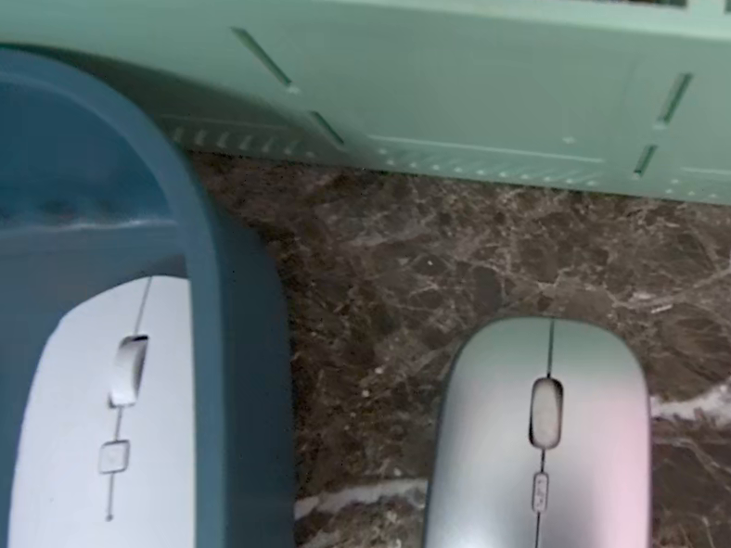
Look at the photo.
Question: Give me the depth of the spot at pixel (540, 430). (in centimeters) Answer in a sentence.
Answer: The spot at pixel (540, 430) lies at roughly 15.1 centimeters from the camera.

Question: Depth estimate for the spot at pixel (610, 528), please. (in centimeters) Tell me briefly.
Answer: The spot at pixel (610, 528) sits 14.2 centimeters from the camera.

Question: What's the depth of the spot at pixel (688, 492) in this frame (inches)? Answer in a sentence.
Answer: The camera sees the spot at pixel (688, 492) at a depth of 6.2 inches.

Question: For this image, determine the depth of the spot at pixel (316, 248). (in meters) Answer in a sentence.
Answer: Relative to the camera, the spot at pixel (316, 248) sits at a depth of 0.198 meters.

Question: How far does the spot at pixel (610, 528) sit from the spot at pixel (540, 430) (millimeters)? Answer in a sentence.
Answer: The vector from the spot at pixel (540, 430) to the spot at pixel (610, 528) has a length of 28 millimeters.

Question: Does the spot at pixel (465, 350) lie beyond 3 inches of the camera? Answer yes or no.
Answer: Yes.

